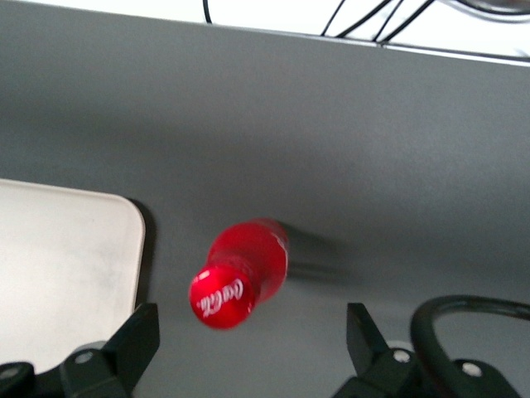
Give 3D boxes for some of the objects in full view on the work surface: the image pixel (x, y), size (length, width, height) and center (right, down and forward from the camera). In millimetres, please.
1. red Coca-Cola bottle: [246, 264]; [40, 39, 186]; [-5, 34, 219] mm

